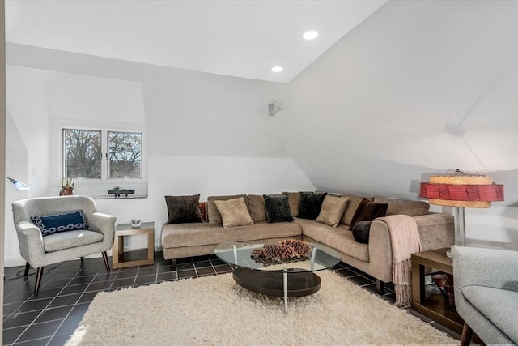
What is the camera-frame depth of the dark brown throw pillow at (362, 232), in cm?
274.0
